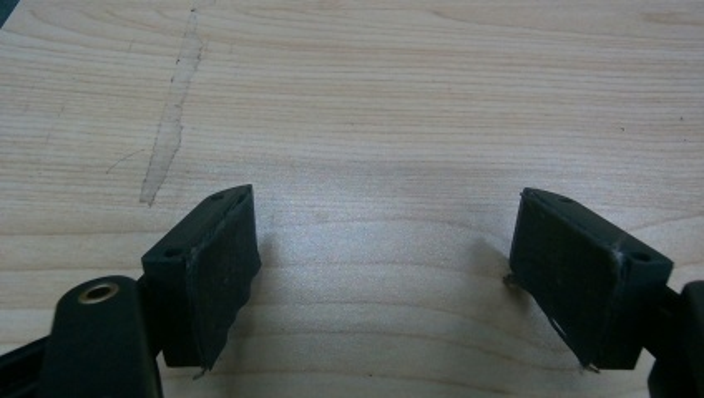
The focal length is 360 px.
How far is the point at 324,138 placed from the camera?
12.0 centimetres

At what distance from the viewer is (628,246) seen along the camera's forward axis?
0.206 ft

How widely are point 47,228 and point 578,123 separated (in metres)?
0.173

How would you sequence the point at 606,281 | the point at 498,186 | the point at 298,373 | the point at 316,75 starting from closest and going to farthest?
the point at 606,281 < the point at 298,373 < the point at 498,186 < the point at 316,75

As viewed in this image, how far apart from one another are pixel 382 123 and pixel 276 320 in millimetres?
72

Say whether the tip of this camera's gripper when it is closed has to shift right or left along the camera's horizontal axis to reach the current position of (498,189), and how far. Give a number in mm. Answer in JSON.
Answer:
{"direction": "right", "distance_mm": 36}

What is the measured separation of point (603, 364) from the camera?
0.066 m

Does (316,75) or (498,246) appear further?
(316,75)

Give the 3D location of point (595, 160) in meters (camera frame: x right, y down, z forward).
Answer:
(0.081, -0.013, 0.118)

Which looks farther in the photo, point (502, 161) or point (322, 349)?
point (502, 161)

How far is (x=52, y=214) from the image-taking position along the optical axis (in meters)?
0.106

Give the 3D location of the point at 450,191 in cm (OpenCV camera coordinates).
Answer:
(3.1, -0.2, 11.1)

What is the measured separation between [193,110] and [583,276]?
0.124 meters

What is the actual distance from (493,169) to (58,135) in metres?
0.145

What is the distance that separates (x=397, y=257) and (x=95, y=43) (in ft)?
0.471

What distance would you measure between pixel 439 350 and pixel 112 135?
12.3 centimetres

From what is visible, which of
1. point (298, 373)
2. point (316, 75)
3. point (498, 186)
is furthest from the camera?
point (316, 75)

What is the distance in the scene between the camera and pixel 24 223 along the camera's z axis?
0.105 metres

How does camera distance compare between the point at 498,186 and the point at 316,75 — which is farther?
the point at 316,75

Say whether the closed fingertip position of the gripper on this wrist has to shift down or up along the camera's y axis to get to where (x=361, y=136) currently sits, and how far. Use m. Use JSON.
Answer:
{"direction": "up", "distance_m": 0.027}

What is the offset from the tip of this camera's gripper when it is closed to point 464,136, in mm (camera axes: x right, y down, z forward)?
(28, -27, 9)

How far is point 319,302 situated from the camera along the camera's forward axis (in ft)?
0.313

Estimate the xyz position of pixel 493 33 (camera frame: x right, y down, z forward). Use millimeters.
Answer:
(59, -67, 146)

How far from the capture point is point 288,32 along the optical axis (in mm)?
145

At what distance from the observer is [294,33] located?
5.68 inches

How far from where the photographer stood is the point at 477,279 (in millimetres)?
99

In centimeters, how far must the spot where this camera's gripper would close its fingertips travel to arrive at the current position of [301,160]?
3.3
